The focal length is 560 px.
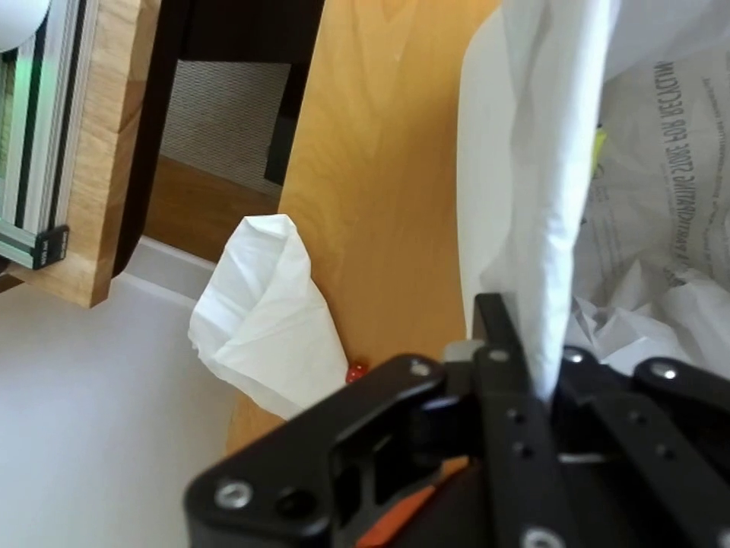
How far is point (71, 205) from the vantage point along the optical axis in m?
0.541

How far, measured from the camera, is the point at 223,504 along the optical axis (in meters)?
0.084

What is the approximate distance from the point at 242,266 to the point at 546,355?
1.316 feet

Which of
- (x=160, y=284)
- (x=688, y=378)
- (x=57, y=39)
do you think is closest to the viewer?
(x=688, y=378)

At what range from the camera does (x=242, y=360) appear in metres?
0.507

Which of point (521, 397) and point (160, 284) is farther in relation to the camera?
point (160, 284)

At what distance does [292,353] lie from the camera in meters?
0.499

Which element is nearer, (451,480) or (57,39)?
(451,480)

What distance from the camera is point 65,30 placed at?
1.518ft

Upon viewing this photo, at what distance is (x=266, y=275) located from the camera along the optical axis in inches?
19.31

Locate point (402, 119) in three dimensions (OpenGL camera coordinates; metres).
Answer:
(0.029, 0.117, -0.425)

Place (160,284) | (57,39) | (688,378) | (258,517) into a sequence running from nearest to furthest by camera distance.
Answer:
1. (258,517)
2. (688,378)
3. (57,39)
4. (160,284)

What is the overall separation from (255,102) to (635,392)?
47.19 inches

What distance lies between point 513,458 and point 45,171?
0.533m

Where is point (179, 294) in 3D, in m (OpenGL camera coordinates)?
(-0.400, -0.044, -1.240)

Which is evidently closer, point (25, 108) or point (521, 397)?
point (521, 397)

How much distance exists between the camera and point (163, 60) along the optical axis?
535mm

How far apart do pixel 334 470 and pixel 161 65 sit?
53.0cm

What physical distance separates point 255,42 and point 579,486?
2.407ft

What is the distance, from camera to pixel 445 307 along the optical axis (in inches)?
18.26

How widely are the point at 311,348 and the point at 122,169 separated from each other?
0.246 metres

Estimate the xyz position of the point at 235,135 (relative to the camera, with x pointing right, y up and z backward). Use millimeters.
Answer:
(-283, 305, -1249)

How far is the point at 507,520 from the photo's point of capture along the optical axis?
71 mm
